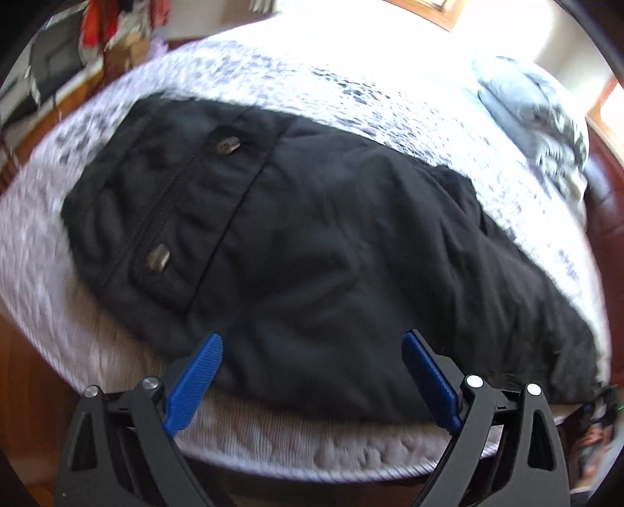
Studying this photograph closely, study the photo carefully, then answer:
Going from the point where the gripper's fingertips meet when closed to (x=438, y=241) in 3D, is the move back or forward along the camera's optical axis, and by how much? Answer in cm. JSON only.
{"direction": "forward", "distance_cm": 2.5}

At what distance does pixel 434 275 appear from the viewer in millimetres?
150

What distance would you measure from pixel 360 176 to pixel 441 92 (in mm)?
900

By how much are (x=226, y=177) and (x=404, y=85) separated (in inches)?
28.19

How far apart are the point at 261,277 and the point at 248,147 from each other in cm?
8.8

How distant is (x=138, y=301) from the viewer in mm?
106

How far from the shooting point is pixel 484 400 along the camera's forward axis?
0.05 meters

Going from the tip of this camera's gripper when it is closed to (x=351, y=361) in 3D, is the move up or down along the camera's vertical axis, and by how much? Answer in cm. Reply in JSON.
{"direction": "down", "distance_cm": 2.2}

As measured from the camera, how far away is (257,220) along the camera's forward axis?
0.14 metres

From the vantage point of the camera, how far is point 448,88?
2.359ft

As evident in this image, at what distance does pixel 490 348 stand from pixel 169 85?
516 mm

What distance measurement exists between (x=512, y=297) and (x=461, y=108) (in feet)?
2.86

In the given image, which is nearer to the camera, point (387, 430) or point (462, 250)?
point (387, 430)

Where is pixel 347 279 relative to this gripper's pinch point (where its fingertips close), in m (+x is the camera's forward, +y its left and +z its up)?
(0.013, -0.022, 0.026)

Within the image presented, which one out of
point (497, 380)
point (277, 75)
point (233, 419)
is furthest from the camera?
point (277, 75)

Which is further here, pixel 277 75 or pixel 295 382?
pixel 277 75

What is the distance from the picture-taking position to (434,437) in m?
0.14

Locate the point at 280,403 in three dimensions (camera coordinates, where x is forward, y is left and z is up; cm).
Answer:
(11.7, 1.7, -7.7)

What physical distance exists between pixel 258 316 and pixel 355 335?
57 millimetres

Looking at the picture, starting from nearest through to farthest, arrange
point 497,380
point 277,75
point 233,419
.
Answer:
point 233,419
point 497,380
point 277,75

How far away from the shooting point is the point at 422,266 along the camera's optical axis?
152 mm

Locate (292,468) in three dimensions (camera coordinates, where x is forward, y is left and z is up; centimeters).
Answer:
(11.4, 1.2, -13.2)

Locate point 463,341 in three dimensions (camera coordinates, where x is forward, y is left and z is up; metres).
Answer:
(0.140, -0.108, -0.054)

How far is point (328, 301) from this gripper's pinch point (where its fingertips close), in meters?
0.02

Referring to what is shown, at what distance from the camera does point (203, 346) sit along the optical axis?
0.09m

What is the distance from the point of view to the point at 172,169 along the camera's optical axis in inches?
4.89

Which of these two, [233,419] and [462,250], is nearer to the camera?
[233,419]
